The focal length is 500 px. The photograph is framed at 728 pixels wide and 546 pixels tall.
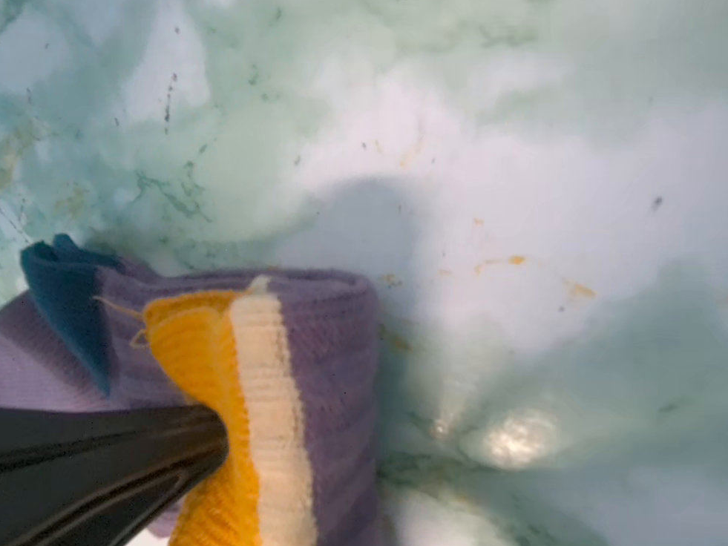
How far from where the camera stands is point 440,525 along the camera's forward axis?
4.32 inches

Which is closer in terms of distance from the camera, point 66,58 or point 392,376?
point 392,376

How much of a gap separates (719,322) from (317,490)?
0.245 ft

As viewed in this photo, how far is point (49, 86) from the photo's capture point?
17.1cm

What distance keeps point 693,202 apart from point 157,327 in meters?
0.114

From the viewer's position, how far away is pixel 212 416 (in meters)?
0.128

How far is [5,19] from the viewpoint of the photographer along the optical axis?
0.179 metres

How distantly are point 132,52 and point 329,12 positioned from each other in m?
0.068

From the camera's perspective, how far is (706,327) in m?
0.075

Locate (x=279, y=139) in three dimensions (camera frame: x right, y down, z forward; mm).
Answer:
(-19, -29, 119)

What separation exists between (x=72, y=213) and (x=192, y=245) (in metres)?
0.063

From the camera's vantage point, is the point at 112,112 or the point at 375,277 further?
the point at 112,112

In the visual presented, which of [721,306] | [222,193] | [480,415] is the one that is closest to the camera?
[721,306]

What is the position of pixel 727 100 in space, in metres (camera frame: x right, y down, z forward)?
(0.052, -0.023, 0.070)

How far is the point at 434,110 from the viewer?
0.315ft

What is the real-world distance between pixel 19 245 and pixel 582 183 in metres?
0.210

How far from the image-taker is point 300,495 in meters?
0.094

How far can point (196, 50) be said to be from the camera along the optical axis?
130mm

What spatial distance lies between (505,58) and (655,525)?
81 millimetres

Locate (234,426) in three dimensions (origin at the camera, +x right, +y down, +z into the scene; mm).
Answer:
(-27, 31, 107)

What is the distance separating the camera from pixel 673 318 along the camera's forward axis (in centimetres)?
7.8

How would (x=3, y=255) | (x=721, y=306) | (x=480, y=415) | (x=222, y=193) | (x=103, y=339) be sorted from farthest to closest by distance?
(x=3, y=255) → (x=103, y=339) → (x=222, y=193) → (x=480, y=415) → (x=721, y=306)

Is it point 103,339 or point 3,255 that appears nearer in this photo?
point 103,339
